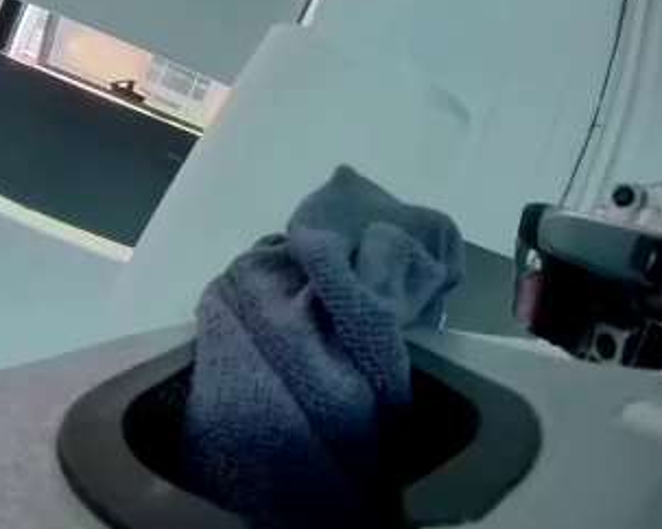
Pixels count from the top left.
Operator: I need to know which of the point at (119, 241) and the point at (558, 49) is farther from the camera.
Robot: The point at (558, 49), I'd say.
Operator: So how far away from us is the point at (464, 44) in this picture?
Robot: Somewhere near 63.8 cm.
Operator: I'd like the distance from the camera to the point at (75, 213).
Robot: The camera is 47.6 cm from the point at (75, 213).
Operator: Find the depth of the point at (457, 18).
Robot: It's about 60.0 cm away.
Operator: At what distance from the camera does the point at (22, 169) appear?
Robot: Around 40.7 cm.
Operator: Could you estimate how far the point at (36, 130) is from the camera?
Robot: Roughly 38.5 cm from the viewpoint.
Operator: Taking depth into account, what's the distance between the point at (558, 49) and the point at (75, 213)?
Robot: Roughly 129.6 cm in a straight line.
